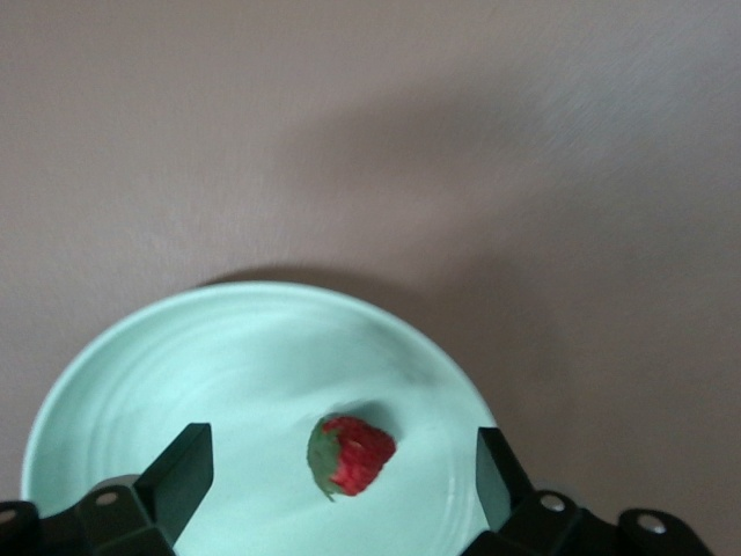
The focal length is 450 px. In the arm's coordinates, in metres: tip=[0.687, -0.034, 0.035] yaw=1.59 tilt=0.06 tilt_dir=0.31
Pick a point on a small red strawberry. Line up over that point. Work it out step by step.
Small red strawberry: pixel (349, 454)
Going straight down, the gripper lands at: (348, 427)
Error right in the picture ≈ 0.001 m
Error up in the picture ≈ -0.007 m
Picture right, in the arm's axes = (cos(yaw), sin(yaw)) = (cos(1.59), sin(1.59)) = (-0.019, 1.000)
Picture up, in the arm's axes = (-sin(yaw), cos(yaw)) = (-1.000, -0.019)
Move = error right × picture right + error up × picture up = 0.001 × (-0.019, 1.000) + (-0.007) × (-1.000, -0.019) = (0.007, 0.001) m
Target = tip + move = (0.687, -0.034) + (0.007, 0.001) = (0.694, -0.033) m
Length of the move = √(0.007² + 0.001²) = 0.007 m
Already lined up (within 0.02 m)? 0.007 < 0.02, so yes
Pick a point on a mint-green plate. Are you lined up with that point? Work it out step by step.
Mint-green plate: pixel (252, 359)
Going straight down, the gripper lands at: (348, 427)
Error right in the picture ≈ -0.040 m
Error up in the picture ≈ 0.027 m
Picture right, in the arm's axes = (cos(yaw), sin(yaw)) = (cos(1.59), sin(1.59)) = (-0.019, 1.000)
Picture up, in the arm's axes = (-sin(yaw), cos(yaw)) = (-1.000, -0.019)
Move = error right × picture right + error up × picture up = -0.040 × (-0.019, 1.000) + 0.027 × (-1.000, -0.019) = (-0.026, -0.041) m
Target = tip + move = (0.687, -0.034) + (-0.026, -0.041) = (0.661, -0.075) m
Length of the move = √((-0.026)² + (-0.041)²) = 0.049 m
Lined up (within 0.02 m)? 0.049 ≥ 0.02, so no
